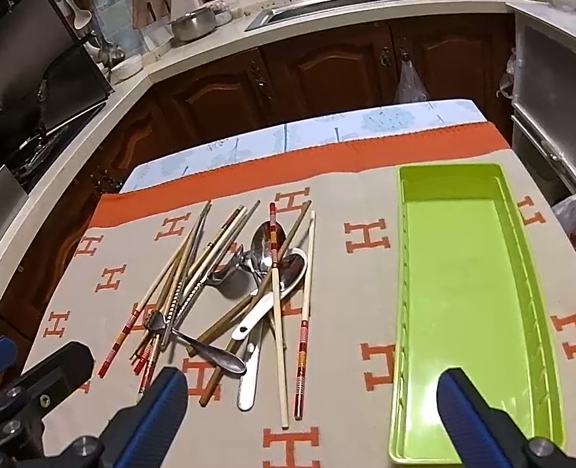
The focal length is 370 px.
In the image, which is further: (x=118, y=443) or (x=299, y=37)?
(x=299, y=37)

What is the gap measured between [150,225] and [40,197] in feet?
0.898

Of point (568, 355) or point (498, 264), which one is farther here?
point (498, 264)

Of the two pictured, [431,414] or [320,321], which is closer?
[431,414]

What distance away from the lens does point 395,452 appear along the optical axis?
7.57 inches

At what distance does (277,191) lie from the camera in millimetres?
492

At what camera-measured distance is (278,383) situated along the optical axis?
0.291 m

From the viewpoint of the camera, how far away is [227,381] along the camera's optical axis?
30.9 cm

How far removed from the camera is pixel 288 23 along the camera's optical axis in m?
0.915

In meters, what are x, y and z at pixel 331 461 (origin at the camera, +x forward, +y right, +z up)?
(0.234, 0.030, -0.169)

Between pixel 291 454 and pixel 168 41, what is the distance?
142.0 cm

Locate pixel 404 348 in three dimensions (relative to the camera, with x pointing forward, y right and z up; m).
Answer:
(0.255, 0.087, -0.085)

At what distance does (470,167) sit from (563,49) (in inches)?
24.56

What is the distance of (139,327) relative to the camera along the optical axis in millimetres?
390

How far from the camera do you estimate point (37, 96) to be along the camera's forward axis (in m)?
0.752

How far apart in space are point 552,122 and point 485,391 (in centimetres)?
83.1

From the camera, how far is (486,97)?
3.249ft

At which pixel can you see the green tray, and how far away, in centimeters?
(530, 283), 24.8 centimeters
